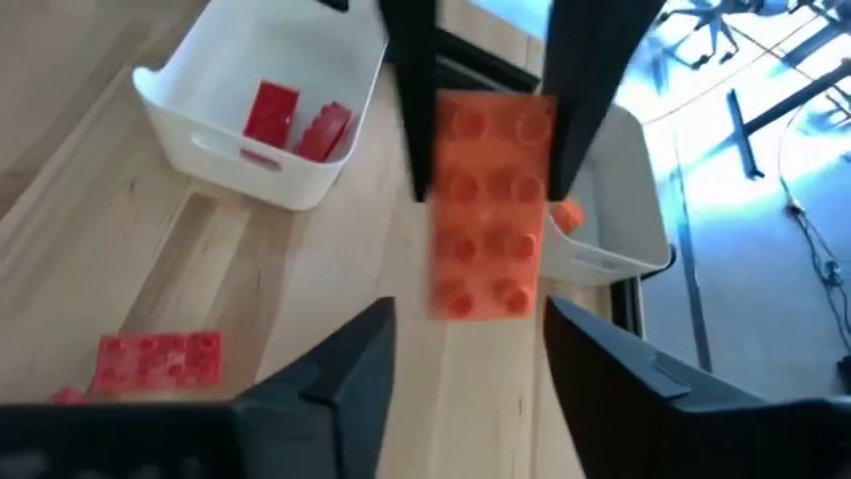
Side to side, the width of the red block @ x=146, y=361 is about 3.2 centimetres.
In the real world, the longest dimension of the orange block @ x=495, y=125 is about 6.2 centimetres.
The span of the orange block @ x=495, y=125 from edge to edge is 3.2 centimetres.
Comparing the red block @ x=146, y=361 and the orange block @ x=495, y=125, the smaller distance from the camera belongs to the orange block.
